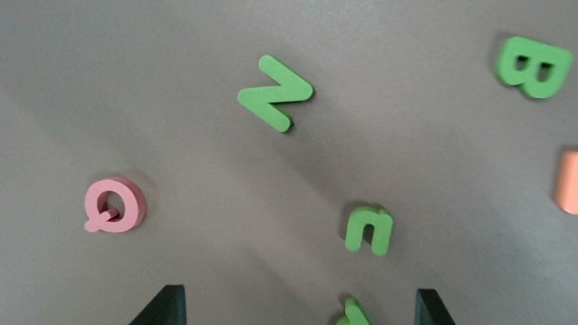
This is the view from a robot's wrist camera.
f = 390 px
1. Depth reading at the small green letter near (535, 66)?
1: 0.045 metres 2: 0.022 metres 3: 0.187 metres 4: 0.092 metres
3: 0.187 metres
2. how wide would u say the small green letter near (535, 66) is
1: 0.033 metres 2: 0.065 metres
1: 0.033 metres
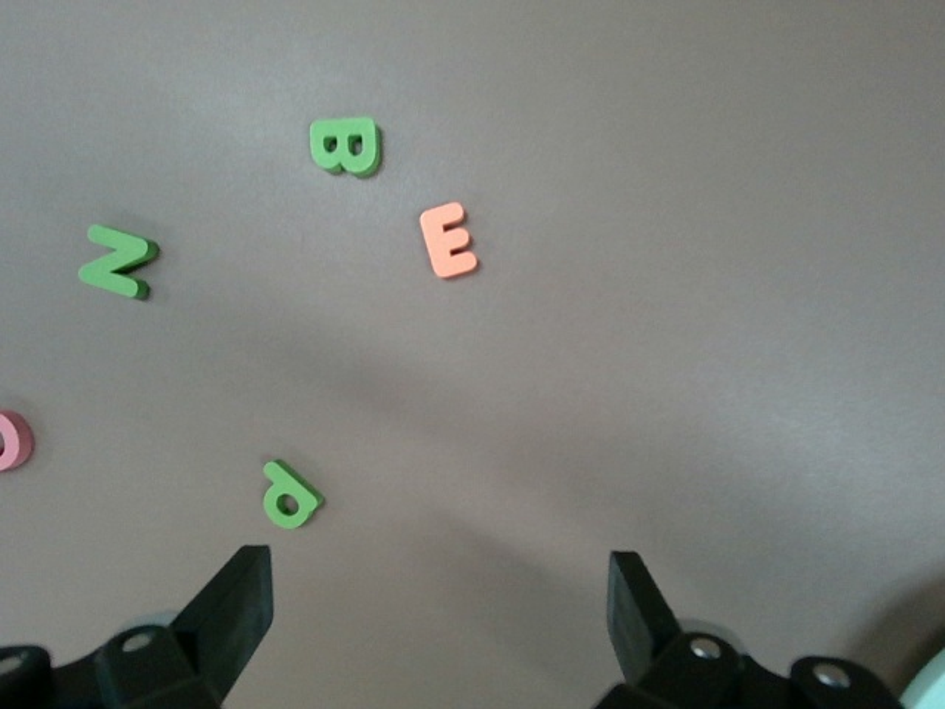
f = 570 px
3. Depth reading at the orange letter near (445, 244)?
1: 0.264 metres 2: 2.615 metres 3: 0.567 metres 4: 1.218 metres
1: 0.264 metres
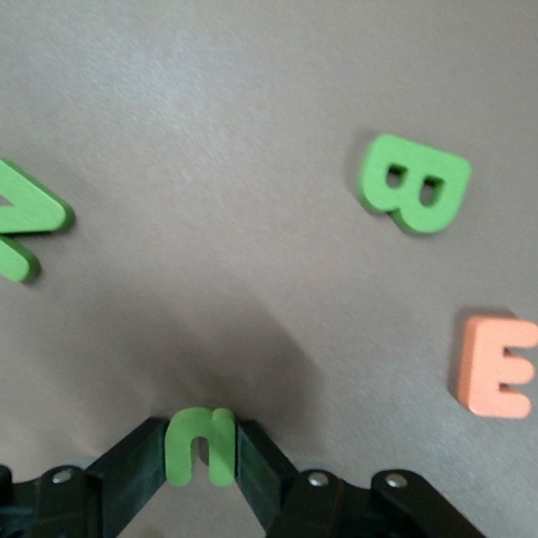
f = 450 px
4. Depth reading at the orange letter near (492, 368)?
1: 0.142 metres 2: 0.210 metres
1: 0.142 metres
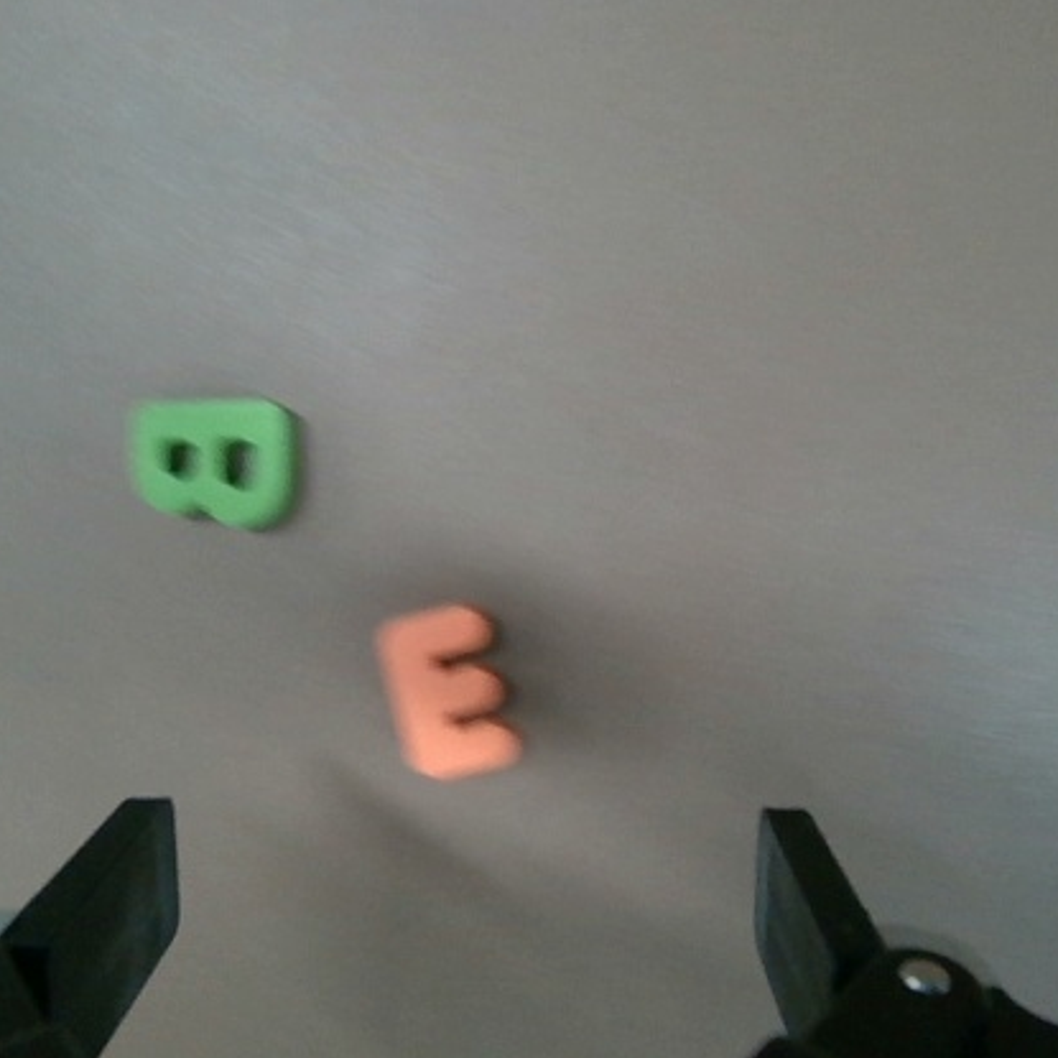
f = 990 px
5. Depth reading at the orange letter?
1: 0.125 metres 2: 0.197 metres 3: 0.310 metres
2: 0.197 metres
